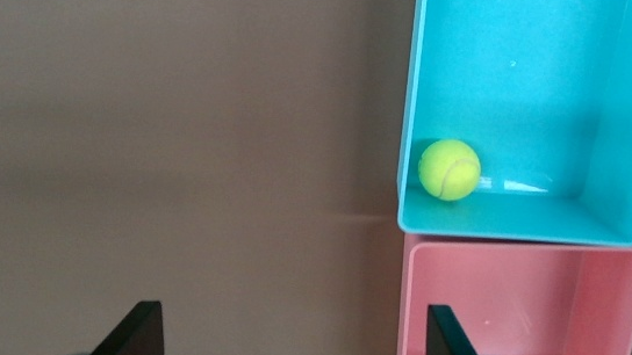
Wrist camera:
### closest to fingertips? the ball at [450, 164] / the blue bin at [555, 22]
[a] the blue bin
[b] the ball
[b]

